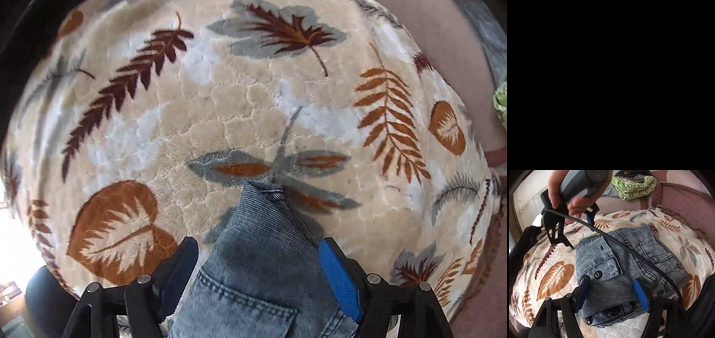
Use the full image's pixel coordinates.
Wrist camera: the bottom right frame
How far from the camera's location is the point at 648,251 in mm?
150

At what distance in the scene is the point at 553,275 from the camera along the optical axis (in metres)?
0.18

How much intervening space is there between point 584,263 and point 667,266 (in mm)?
156

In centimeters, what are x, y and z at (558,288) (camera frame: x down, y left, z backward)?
(7.0, 12.6, -14.9)

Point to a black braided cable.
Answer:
(626, 247)

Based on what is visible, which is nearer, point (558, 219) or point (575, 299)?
point (575, 299)

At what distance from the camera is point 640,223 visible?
34.0cm

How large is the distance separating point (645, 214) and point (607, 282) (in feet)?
1.73

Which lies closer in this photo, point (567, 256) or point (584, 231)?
point (567, 256)

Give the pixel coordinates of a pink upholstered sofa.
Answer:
(682, 199)

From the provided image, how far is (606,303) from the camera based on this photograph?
86 millimetres

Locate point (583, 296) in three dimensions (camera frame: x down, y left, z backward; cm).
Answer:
(4.4, 3.3, -8.1)

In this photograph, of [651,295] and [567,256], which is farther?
[567,256]

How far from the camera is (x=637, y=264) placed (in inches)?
4.99

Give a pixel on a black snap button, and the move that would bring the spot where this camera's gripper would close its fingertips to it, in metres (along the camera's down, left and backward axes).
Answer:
(598, 275), offset (-0.010, 0.021, 0.011)

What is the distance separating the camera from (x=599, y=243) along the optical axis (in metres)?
0.16

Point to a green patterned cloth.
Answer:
(633,186)

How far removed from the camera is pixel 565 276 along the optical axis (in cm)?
17.4

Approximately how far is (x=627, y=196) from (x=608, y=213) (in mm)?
212

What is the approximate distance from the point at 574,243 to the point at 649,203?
771mm

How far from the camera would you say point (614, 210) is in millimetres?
570
